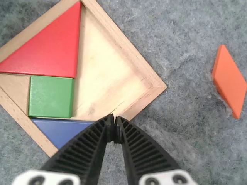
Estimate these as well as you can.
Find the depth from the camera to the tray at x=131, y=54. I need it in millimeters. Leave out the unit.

169

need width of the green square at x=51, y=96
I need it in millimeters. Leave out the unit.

37

